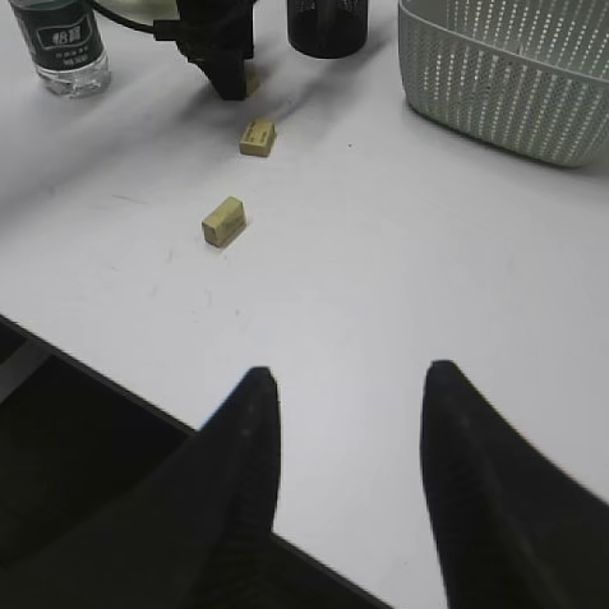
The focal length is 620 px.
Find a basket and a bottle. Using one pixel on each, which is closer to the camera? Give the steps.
Basket: at (538, 77), depth: about 44.8 cm
Bottle: at (60, 32), depth: about 49.7 cm
Compare the depths: 44.8 < 49.7
Closer to the camera: basket
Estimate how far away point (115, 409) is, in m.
1.127
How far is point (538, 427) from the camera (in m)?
0.366
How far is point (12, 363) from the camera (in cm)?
116.7
